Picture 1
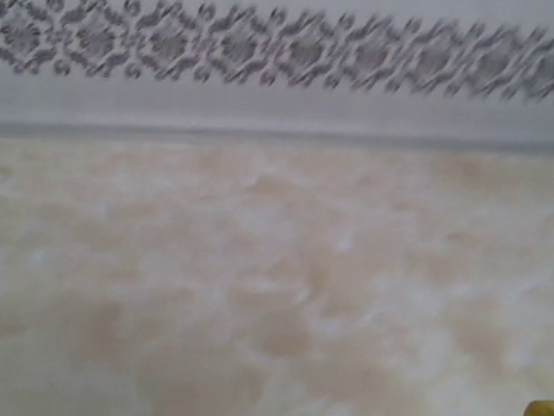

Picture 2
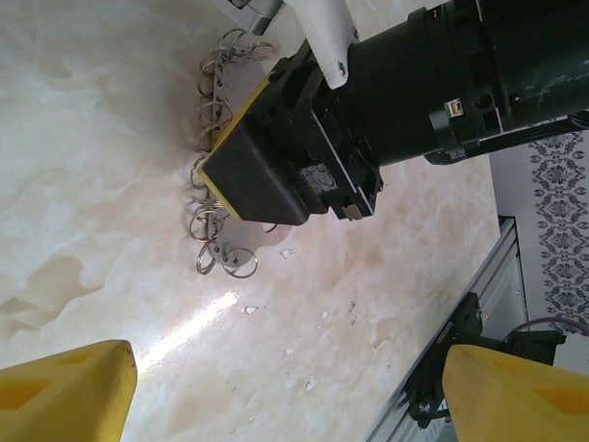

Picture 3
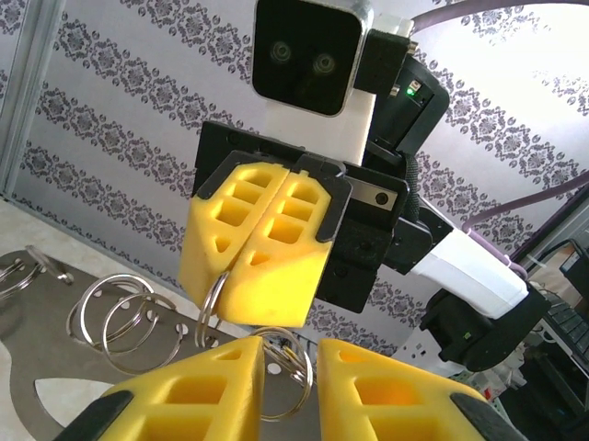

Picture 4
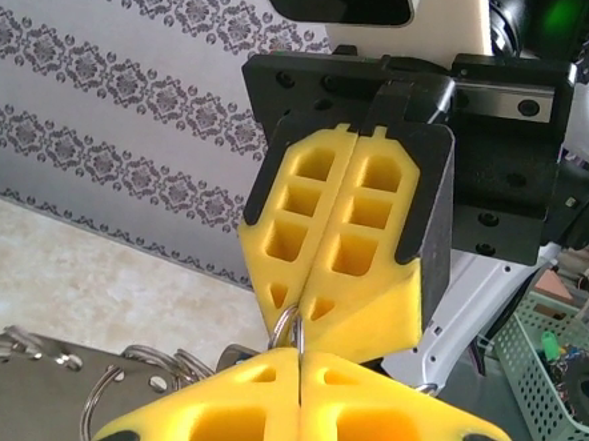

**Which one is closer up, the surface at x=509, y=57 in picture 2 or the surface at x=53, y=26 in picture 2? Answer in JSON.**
{"result": "surface at x=509, y=57 in picture 2"}

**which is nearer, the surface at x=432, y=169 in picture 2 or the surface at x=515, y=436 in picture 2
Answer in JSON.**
{"result": "surface at x=515, y=436 in picture 2"}

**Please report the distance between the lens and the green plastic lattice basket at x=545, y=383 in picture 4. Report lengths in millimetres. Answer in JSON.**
{"result_mm": 762}

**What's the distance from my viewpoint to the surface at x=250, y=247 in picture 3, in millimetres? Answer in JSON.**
{"result_mm": 113}

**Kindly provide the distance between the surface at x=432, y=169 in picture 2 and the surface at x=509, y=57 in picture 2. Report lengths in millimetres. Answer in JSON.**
{"result_mm": 345}

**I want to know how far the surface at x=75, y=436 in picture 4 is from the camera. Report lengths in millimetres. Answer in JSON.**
{"result_mm": 125}

